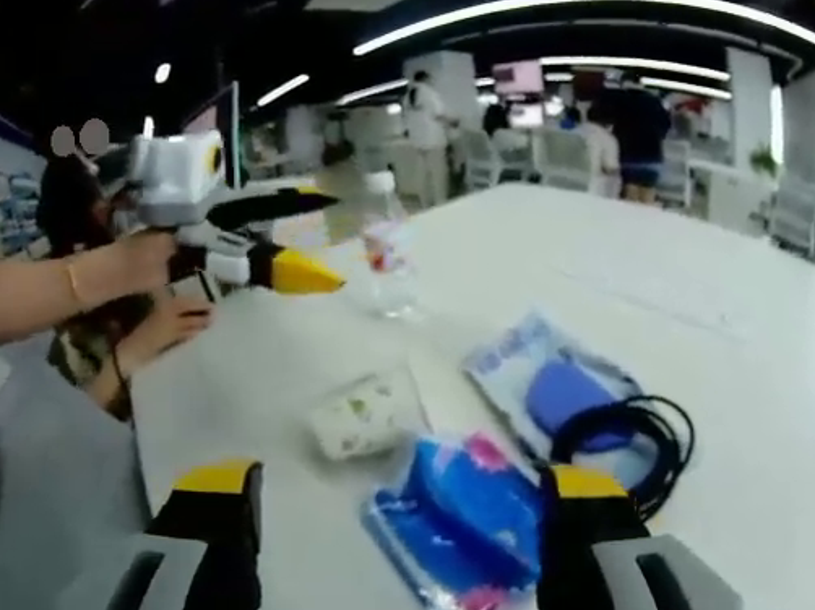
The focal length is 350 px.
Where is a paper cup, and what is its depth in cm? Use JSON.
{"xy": [364, 412], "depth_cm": 23.2}
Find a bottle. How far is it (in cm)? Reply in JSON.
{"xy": [385, 253], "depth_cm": 38.5}
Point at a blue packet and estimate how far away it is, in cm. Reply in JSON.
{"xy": [461, 524], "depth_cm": 17.5}
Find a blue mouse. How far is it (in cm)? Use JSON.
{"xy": [552, 391], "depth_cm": 27.1}
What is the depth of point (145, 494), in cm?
24.0
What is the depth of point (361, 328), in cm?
42.7
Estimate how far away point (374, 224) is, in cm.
37.8
